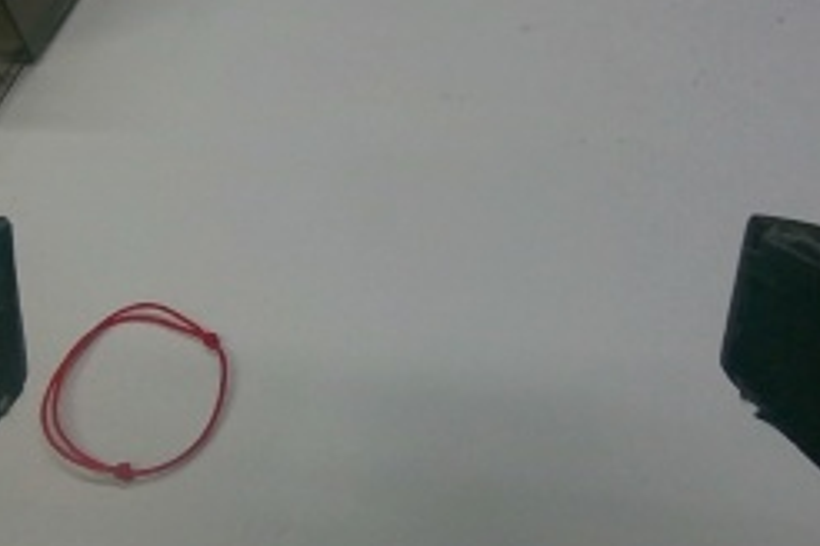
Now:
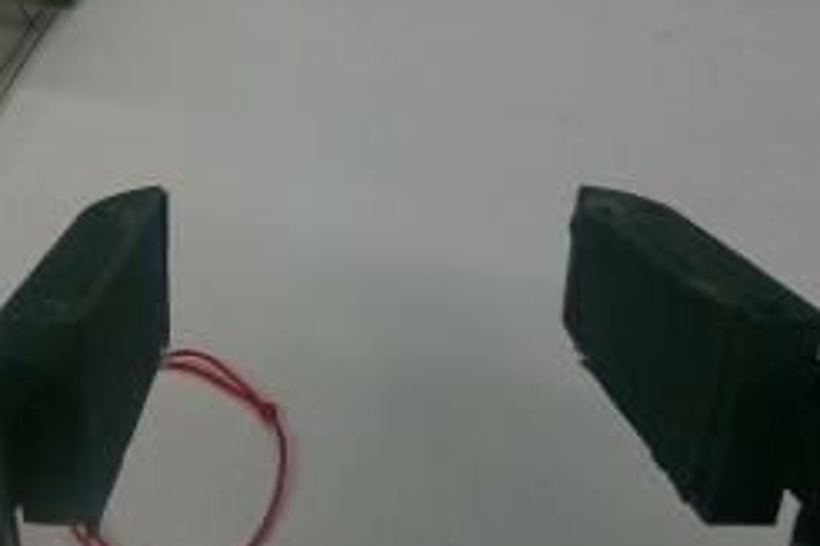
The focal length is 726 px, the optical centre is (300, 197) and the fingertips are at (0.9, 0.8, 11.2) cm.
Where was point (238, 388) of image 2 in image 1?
[184, 325]
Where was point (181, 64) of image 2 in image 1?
[130, 97]
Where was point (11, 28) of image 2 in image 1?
out of view
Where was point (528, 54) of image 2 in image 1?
[416, 56]
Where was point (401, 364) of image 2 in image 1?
[319, 293]
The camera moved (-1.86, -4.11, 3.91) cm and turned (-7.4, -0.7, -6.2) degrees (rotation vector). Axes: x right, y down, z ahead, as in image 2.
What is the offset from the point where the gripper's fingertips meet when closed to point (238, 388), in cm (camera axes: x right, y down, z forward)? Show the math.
Same point in image 1: (184, 325)
Lens distortion: small
Corrected for the turn = (184, 325) rotated by (7.4, 0.7, 6.2) degrees = (187, 217)
Disparity in y = 217 - 388 = -171 px
Pixels from centre = 217 - 197 = 20 px
Depth = (focal length × move down - pixels from centre × move ahead) / disparity = (726 × (-4.11) - 20 × 3.91) / (-171) = (-2983.86 - 78.2) / (-171) = -3062.06 / (-171) = 17.9 cm
Right of the camera = (x - centre x) × depth / focal length = (238 - 300) × 17.9 / 726 = -1.5 cm
Down from the camera = (y - centre y) × depth / focal length = (388 - 197) × 17.9 / 726 = 4.7 cm
Offset = (right, down, depth) - fingertips = (-1.5, 4.7, 17.9) - (0.9, 0.8, 11.2) = (-2.4, 3.9, 6.7) cm
Between the fingers? no
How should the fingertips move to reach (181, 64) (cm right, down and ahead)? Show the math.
Same point in image 1: (130, 97)
Lens distortion: small
Corrected for the turn = (130, 97) rotated by (7.4, 0.7, 6.2) degrees = (152, -18)
Disparity in y = -18 - 64 = -82 px
Pixels from centre = -18 - 197 = -215 px
Depth = (focal length × move down - pixels from centre × move ahead) / disparity = (726 × (-4.11) - (-215) × 3.91) / (-82) = (-2983.86 - (-840.65)) / (-82) = -2143.21 / (-82) = 26.1 cm
Right of the camera = (x - centre x) × depth / focal length = (181 - 300) × 26.1 / 726 = -4.3 cm
Down from the camera = (y - centre y) × depth / focal length = (64 - 197) × 26.1 / 726 = -4.8 cm
Offset = (right, down, depth) - fingertips = (-4.3, -4.8, 26.1) - (0.9, 0.8, 11.2) = (-5.2, -5.6, 14.9) cm
Between the fingers? no
